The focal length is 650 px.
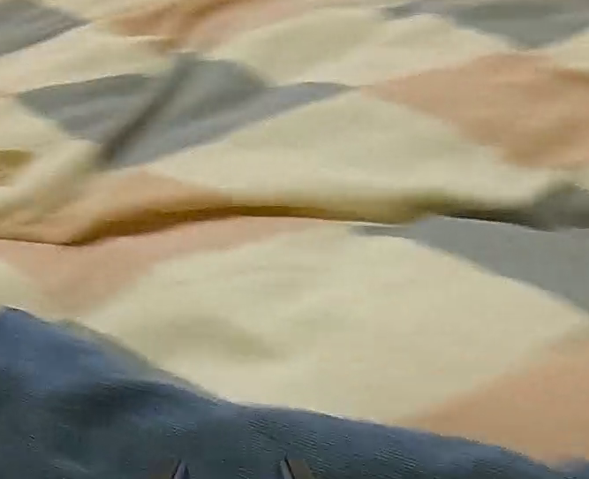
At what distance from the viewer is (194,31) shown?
47.9 cm

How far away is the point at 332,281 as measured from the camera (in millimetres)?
275

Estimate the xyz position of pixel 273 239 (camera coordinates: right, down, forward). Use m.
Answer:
(-0.010, 0.000, 0.300)

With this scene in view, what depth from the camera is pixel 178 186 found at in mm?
337

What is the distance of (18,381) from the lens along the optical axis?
0.20 meters

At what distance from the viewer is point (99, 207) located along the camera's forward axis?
337 millimetres

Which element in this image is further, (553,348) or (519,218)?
(519,218)

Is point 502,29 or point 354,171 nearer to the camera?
point 354,171

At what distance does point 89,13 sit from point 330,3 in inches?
7.78

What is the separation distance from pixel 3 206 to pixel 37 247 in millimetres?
43

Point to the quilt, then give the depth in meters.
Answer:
[320,122], 0.374 meters

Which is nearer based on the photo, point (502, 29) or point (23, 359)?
point (23, 359)

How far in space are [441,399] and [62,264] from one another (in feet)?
0.62

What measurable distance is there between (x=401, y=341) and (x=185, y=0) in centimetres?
37.9

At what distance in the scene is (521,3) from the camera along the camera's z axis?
0.49m

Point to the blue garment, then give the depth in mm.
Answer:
[74,414], 189 mm

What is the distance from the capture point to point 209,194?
0.33 metres

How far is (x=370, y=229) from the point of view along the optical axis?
30.9 cm

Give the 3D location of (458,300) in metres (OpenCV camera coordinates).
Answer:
(0.067, 0.024, 0.262)
